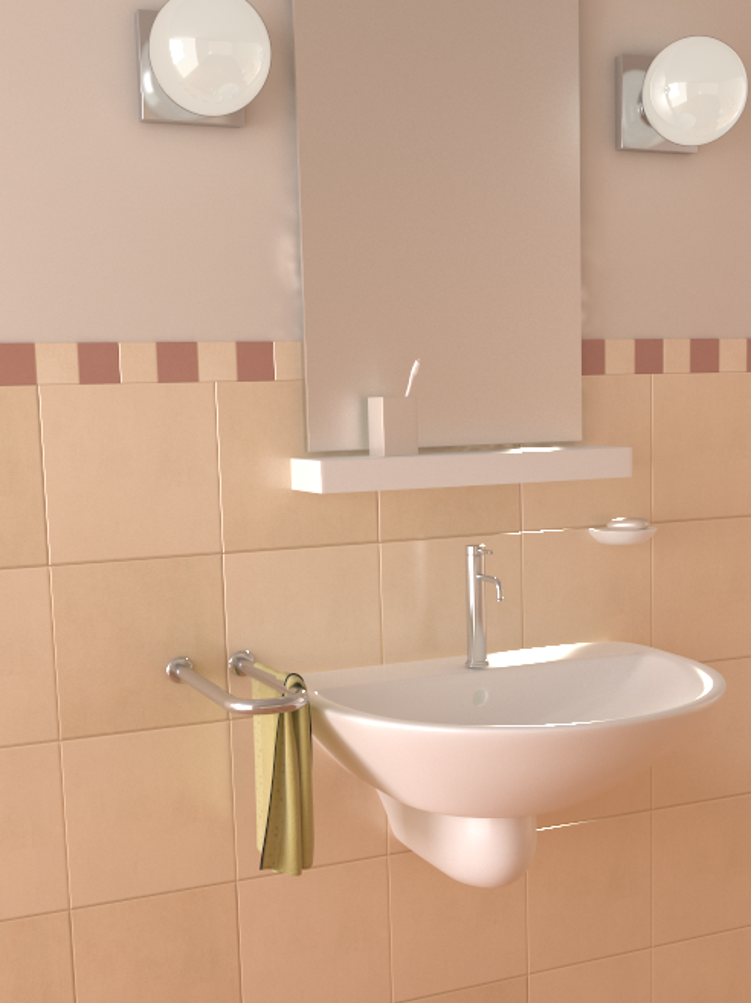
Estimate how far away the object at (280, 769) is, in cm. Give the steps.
Edges: (281, 672), (285, 873)
True span ≈ 29.9 cm
Span in the image = √((285 - 281)² + (873 - 672)²) = 201 px
Focal length ≈ 1350 px
Depth = focal length × true span / span in the image = 1350 × 29.9 / 201 = 200.8 cm
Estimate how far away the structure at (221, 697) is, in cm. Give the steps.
Edges: (167, 666), (307, 703)
True span ≈ 21.3 cm
Span in the image = √((307 - 167)² + (703 - 666)²) = 145 px
Depth = focal length × true span / span in the image = 1350 × 21.3 / 145 = 198.3 cm
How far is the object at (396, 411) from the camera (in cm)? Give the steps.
Edges: (416, 359), (414, 455)
True span ≈ 15.1 cm
Span in the image = √((416 - 414)² + (455 - 359)²) = 96 px
Depth = focal length × true span / span in the image = 1350 × 15.1 / 96 = 212.3 cm
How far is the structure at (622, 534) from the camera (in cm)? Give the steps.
Edges: (589, 534), (655, 532)
True span ≈ 11.5 cm
Span in the image = √((655 - 589)² + (534 - 532)²) = 66 px
Depth = focal length × true span / span in the image = 1350 × 11.5 / 66 = 235.2 cm
